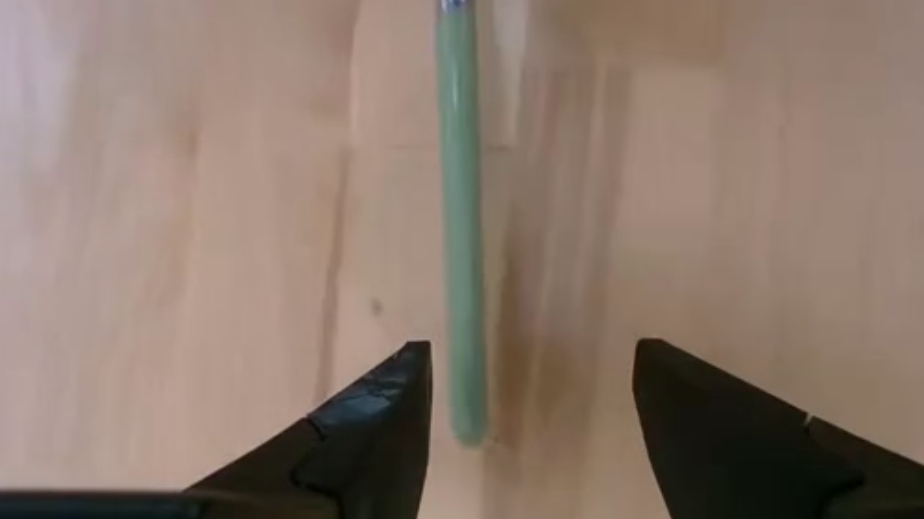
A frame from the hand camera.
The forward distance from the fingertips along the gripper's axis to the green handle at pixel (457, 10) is 6.8 centimeters.
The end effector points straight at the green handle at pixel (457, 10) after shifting 1.5 centimeters left and 6.6 centimeters up.
